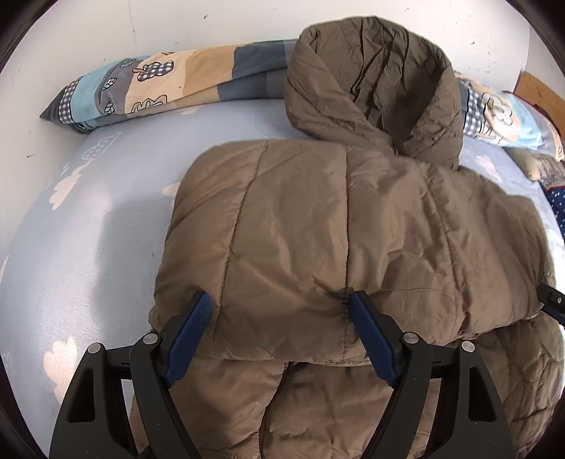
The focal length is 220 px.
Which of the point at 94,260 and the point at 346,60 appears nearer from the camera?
the point at 94,260

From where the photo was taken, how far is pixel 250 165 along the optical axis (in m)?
0.17

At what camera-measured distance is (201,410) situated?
0.306ft

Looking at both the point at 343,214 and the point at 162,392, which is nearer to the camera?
the point at 162,392

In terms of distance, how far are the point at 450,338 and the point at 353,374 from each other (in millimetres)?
65

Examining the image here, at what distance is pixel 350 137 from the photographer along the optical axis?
0.801 ft

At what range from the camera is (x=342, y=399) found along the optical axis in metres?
0.10

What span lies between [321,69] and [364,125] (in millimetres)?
95

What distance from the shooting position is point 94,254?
0.670 feet

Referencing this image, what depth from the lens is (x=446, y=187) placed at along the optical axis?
0.14m

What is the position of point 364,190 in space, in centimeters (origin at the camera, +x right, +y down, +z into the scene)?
(5.8, -3.2, 14.1)

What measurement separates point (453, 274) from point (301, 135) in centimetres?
29.7

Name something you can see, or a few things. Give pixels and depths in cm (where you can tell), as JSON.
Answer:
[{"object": "rolled quilt", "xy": [169, 88], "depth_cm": 37.2}, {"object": "white wall", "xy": [88, 31]}, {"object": "hood", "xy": [374, 77], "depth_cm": 26.7}, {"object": "puffer jacket", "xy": [317, 230], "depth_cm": 12.7}]

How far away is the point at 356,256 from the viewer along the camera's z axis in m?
0.12

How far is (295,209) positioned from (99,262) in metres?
0.25

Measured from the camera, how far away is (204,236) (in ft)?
0.45

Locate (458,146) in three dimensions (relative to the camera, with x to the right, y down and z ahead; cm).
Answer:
(27.2, -13.7, 23.0)

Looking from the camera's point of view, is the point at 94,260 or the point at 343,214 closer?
the point at 343,214
